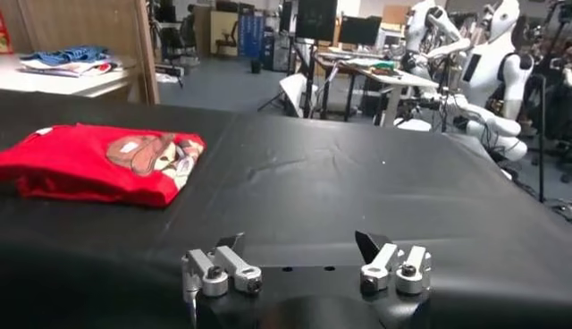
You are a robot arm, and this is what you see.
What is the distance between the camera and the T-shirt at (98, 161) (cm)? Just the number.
42.0
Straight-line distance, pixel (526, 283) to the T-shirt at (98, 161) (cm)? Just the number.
57.7
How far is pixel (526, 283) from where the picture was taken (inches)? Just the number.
13.5
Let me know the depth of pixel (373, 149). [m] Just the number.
0.670
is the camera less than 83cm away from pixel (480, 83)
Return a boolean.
False
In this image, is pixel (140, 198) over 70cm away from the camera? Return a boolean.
False
